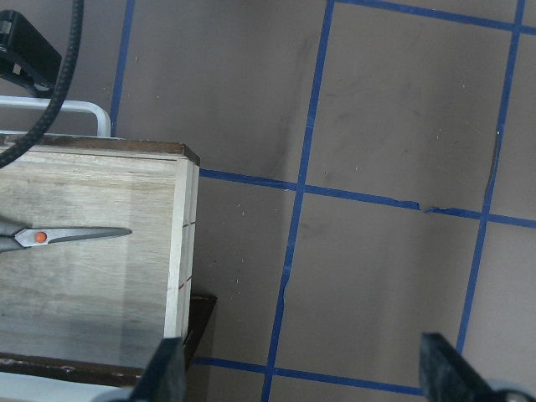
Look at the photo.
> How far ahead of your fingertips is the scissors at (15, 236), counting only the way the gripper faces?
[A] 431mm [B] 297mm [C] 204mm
[C] 204mm
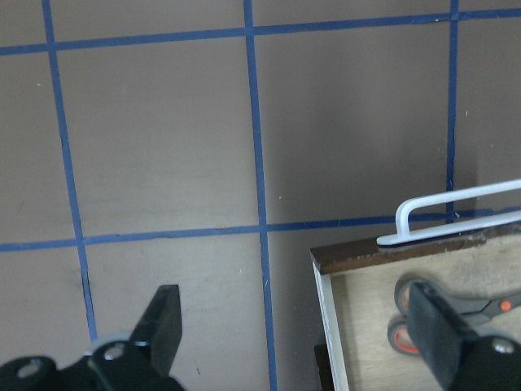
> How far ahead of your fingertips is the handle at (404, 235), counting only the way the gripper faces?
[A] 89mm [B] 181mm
[B] 181mm
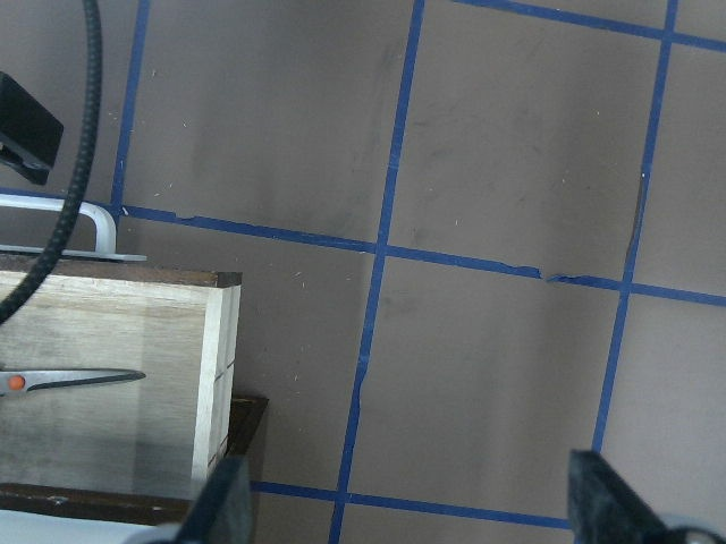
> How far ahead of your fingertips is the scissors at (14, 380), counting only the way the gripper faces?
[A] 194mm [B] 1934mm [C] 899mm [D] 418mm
[A] 194mm
